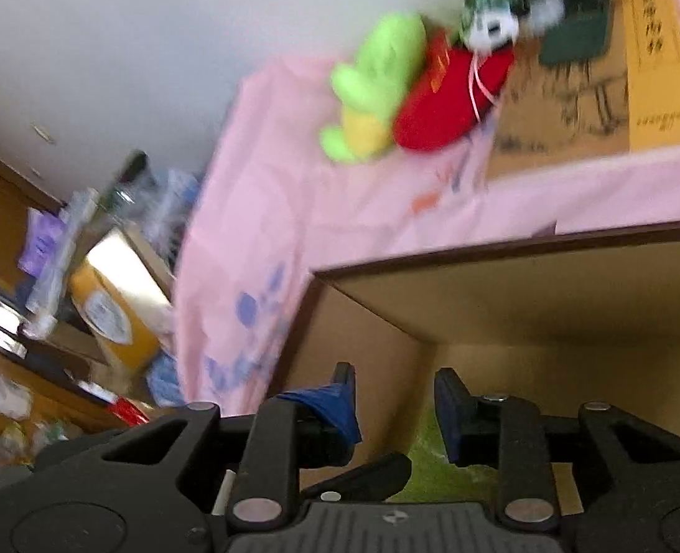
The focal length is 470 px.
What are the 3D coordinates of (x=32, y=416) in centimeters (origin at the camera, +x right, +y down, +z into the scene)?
(-146.5, 65.0, 175.4)

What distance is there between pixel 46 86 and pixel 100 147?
250 mm

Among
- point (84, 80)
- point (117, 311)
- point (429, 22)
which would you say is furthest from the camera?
point (84, 80)

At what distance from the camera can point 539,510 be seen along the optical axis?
5.9cm

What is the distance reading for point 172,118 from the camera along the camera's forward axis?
88.8 cm

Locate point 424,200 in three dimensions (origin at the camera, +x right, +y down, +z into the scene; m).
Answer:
(0.077, -0.070, 0.416)

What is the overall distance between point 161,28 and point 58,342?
642 mm

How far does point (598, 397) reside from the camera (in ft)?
0.697

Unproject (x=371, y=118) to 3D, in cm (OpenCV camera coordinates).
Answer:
(2.9, -15.8, 44.7)

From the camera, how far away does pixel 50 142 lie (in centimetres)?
120.7

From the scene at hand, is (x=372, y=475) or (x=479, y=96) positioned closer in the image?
(x=372, y=475)

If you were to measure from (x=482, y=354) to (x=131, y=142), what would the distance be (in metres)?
1.050

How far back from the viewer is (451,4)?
0.449 m

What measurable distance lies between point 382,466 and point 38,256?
102.5cm

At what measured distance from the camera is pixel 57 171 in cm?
140.3

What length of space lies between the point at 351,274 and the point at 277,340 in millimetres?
244

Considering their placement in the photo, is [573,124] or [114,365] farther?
[114,365]

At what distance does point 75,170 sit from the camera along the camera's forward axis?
1329mm

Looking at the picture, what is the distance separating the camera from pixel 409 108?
0.426m

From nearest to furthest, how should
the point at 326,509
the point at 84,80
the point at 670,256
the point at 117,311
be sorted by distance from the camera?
1. the point at 326,509
2. the point at 670,256
3. the point at 117,311
4. the point at 84,80

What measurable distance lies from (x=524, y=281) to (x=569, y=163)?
0.144m

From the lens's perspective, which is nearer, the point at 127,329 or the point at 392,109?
the point at 392,109

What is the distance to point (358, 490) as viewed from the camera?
5.88 inches
